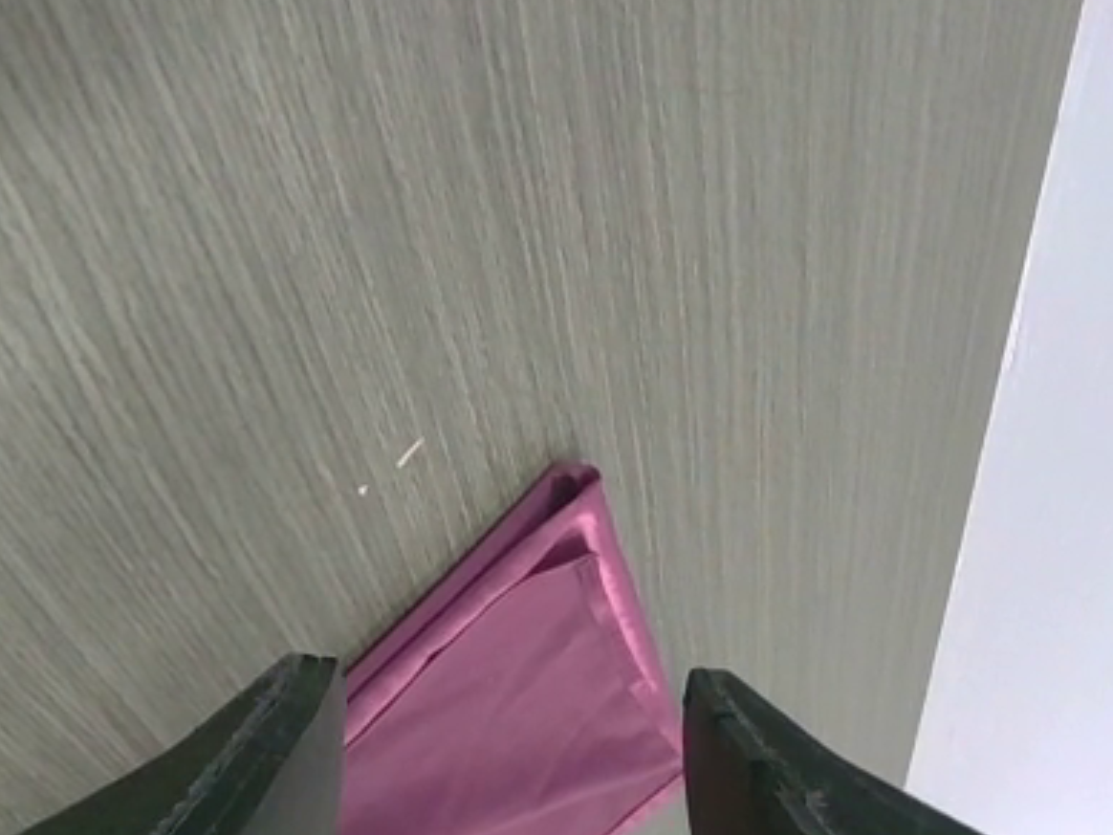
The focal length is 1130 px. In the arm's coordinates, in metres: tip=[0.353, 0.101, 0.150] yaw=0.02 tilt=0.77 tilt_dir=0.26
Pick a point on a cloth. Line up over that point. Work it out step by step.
Cloth: pixel (514, 741)
Going straight down, the gripper lands at: (41, 302)
Error right in the picture ≈ 0.129 m
Error up in the picture ≈ -0.248 m
Picture right, in the arm's axes = (cos(yaw), sin(yaw)) = (cos(0.02), sin(0.02)) = (1.000, 0.020)
Picture up, in the arm's axes = (-sin(yaw), cos(yaw)) = (-0.020, 1.000)
Move = error right · picture right + error up · picture up = 0.129 · (1.000, 0.020) + (-0.248) · (-0.020, 1.000) = (0.134, -0.245) m
Goal = tip + move = (0.353, 0.101) + (0.134, -0.245) = (0.487, -0.144) m
Distance to move = √(0.134² + (-0.245)²) = 0.279 m
Lined up before moving (within 0.02 m)? 0.279 ≥ 0.02, so no
